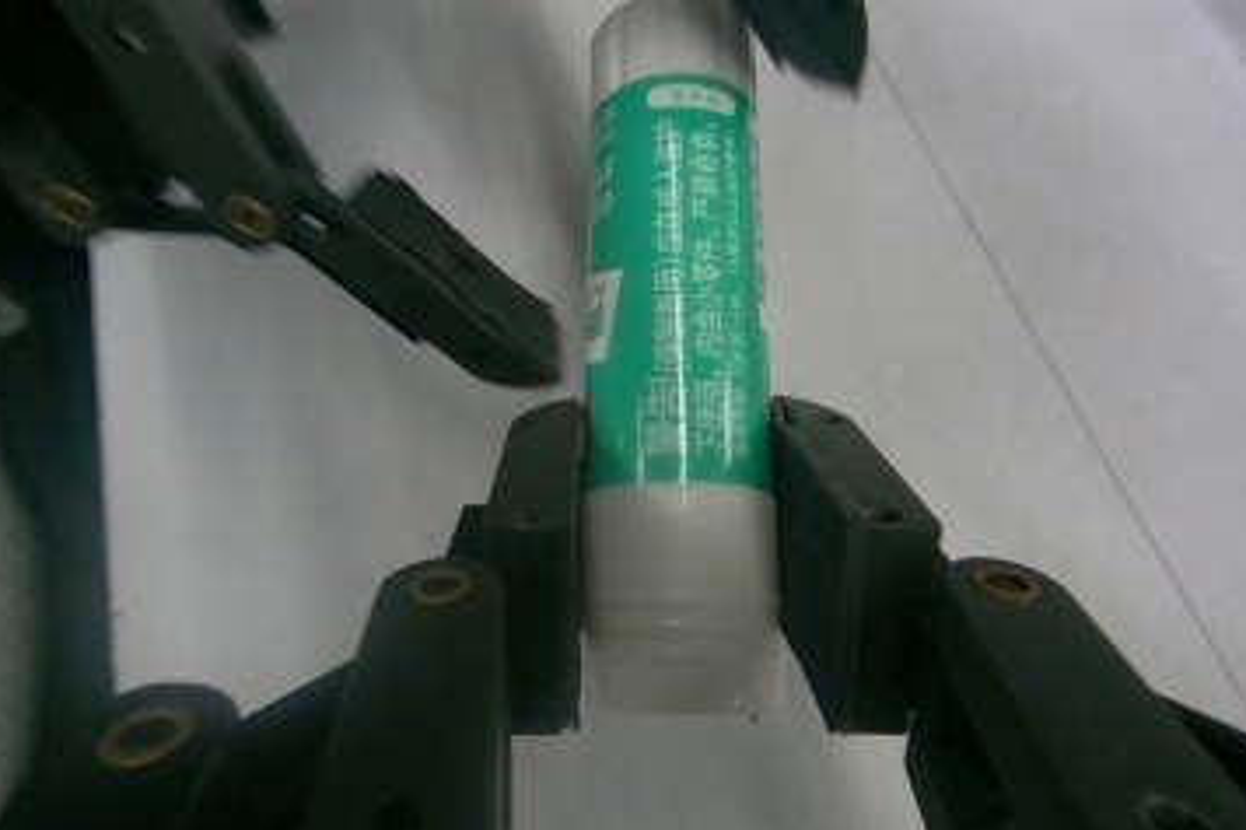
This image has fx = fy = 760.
How wide is the green label, so I know how far to open the claw? Answer in a sentence. Answer: From the image, the width of the green label is estimated at 1.9 cm.
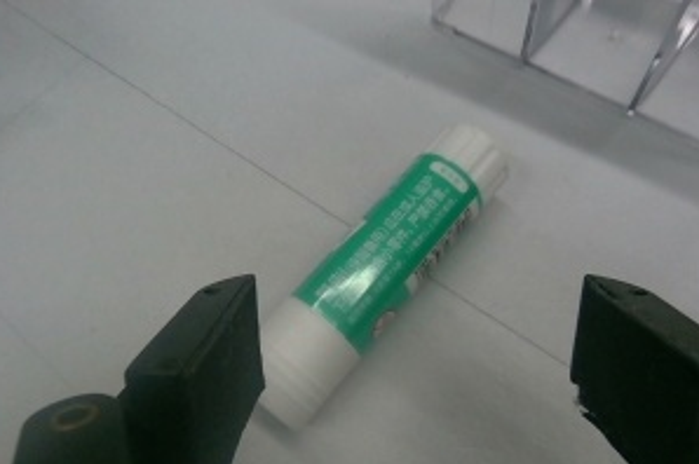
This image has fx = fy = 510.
How wide is the glue stick, so I know how far to open the claw? Answer in a sentence. Answer: From the image, the width of the glue stick is estimated at 2.2 cm.
